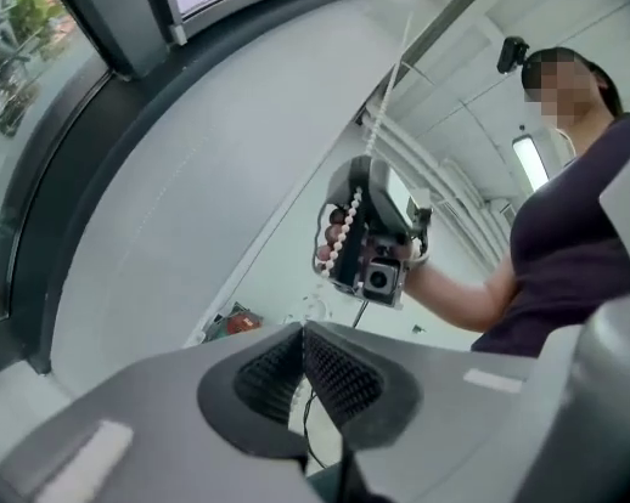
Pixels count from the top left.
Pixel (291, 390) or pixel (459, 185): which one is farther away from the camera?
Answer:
pixel (459, 185)
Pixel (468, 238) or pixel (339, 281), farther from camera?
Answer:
pixel (468, 238)
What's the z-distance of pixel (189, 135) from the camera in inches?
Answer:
7.6 inches
